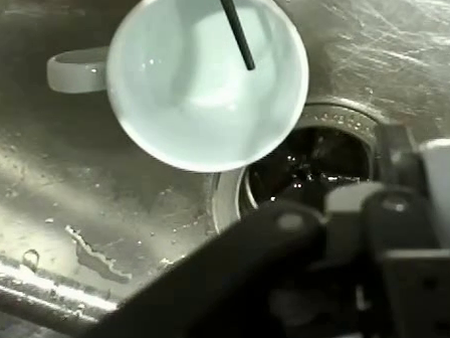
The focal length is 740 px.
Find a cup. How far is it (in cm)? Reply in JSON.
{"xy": [206, 112], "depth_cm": 37.9}
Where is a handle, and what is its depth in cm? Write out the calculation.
Pixel: (76, 66)
Endpoints: (47, 70), (105, 70)
Size in the image = 105 - 47 = 58 px
Real size ~ 2.6 cm
Distance = focal length * real size / size in the image = 740 * 2.6 / 58 = 33.2 cm
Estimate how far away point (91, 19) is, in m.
0.38
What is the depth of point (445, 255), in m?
0.10
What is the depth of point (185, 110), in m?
0.38
